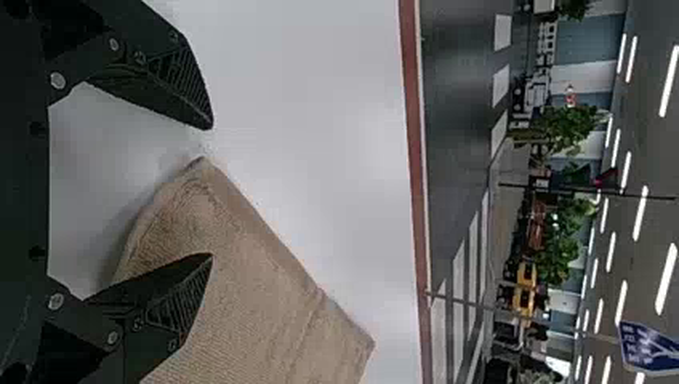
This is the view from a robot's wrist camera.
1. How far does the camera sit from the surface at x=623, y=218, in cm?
about 846.0 cm
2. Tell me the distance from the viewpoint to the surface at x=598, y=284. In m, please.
about 11.101 m
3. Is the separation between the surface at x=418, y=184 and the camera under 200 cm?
no
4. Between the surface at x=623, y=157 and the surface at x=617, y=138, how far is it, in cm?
about 157.0 cm
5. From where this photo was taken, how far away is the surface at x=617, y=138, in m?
about 10.355 m
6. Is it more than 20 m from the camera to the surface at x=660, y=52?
no
